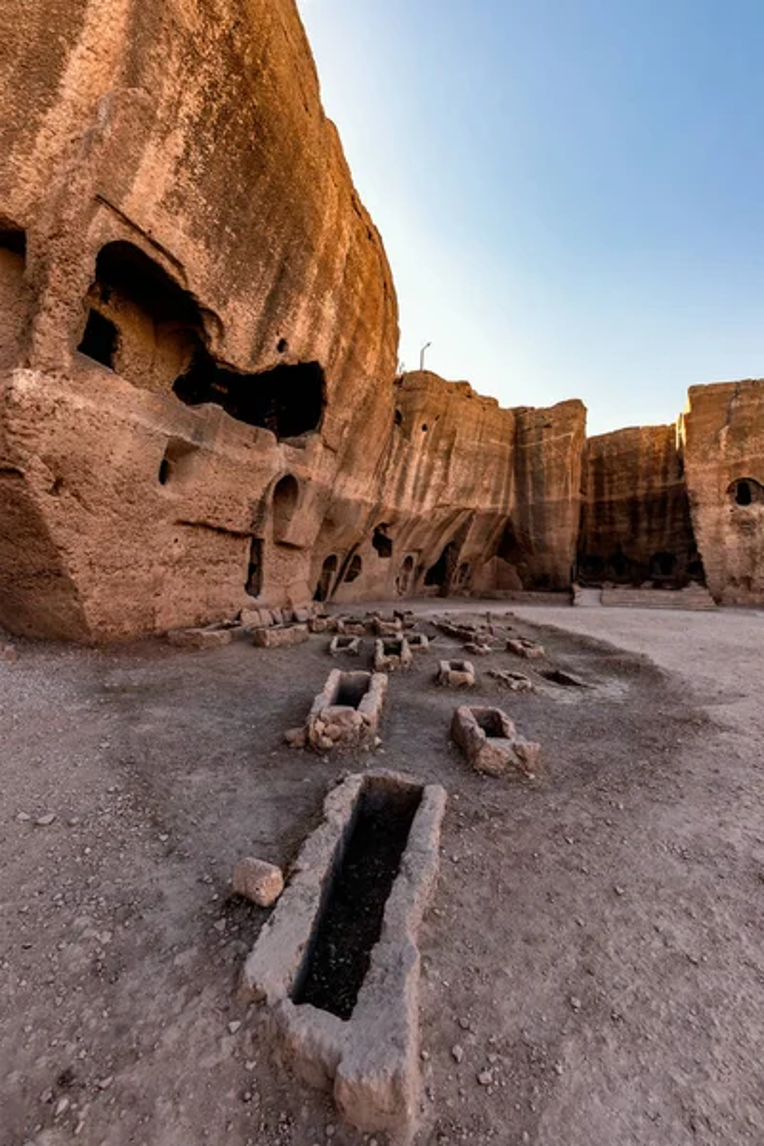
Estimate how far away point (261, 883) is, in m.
2.477
